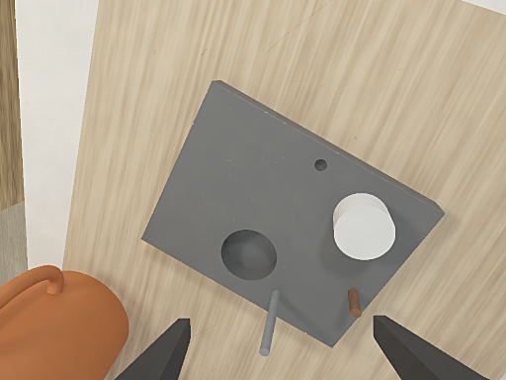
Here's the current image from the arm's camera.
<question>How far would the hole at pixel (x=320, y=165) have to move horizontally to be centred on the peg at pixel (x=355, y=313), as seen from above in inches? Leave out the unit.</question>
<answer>3.3</answer>
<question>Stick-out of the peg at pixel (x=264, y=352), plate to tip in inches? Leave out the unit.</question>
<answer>2.0</answer>
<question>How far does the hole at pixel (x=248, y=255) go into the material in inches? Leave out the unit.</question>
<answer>0.6</answer>
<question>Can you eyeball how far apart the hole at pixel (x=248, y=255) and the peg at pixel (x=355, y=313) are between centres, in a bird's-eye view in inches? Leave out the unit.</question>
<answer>2.7</answer>
